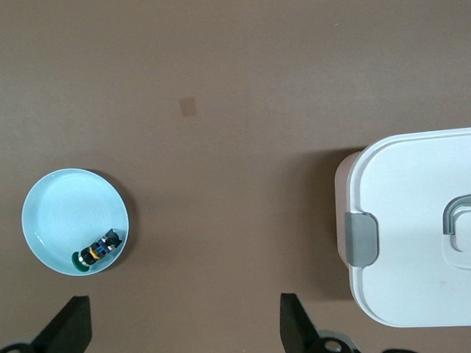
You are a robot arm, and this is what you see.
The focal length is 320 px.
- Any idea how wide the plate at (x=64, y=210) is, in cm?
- approx. 18.6 cm
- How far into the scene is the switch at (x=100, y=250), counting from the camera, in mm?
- approx. 522 mm
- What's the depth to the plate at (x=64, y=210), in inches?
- approx. 21.9 in
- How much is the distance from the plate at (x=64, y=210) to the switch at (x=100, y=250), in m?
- approx. 0.102 m
